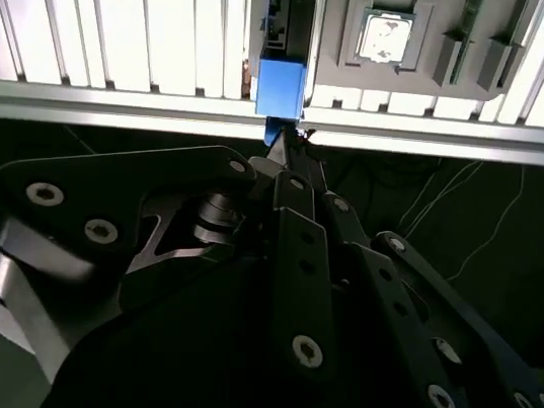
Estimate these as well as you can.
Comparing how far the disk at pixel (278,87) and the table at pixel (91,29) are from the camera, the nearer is the disk.
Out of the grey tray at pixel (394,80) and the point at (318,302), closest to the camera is the point at (318,302).
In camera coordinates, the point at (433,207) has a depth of 139.4 centimeters.
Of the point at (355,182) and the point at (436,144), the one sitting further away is the point at (355,182).
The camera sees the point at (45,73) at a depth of 33.2 centimeters.
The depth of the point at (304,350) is 6.7 centimeters.
